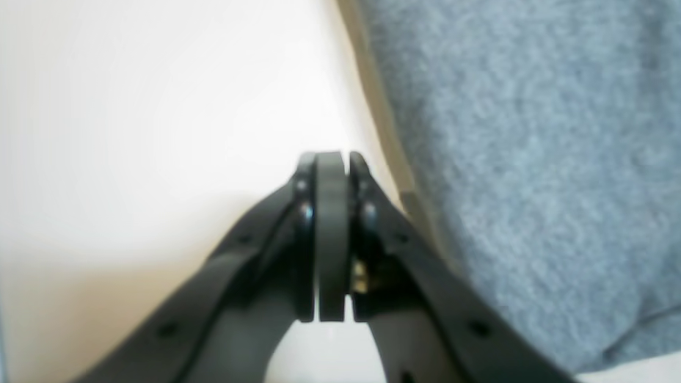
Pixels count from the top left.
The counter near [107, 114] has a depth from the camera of 18 centimeters.
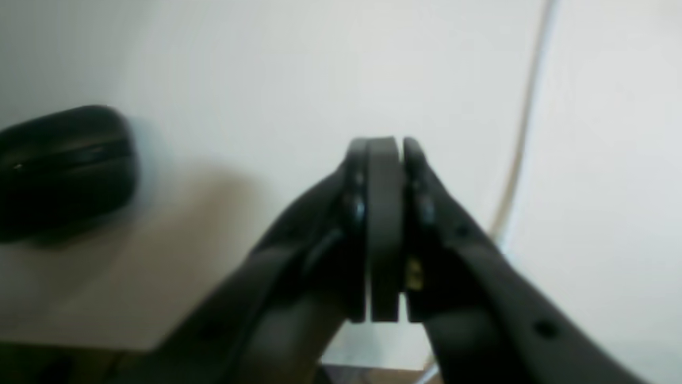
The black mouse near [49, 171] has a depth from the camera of 24 centimeters.
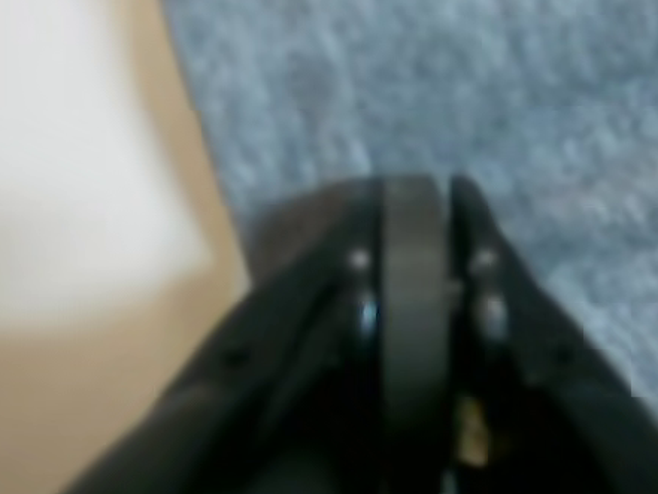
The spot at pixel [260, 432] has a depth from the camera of 8 centimeters.
